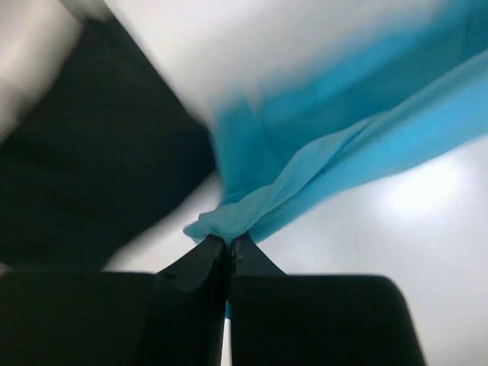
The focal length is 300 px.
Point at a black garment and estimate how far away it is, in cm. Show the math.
Pixel: (109, 152)
Endpoints: (32, 109), (135, 236)
Apparent span = sqrt((135 - 32)^2 + (236 - 109)^2) = 164 px
Physical span: about 15.3 cm
Depth = focal length * physical span / apparent span = 300 * 15.3 / 164 = 28.0 cm
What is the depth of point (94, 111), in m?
0.278
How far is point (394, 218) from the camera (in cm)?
36.7
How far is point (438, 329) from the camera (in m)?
0.397
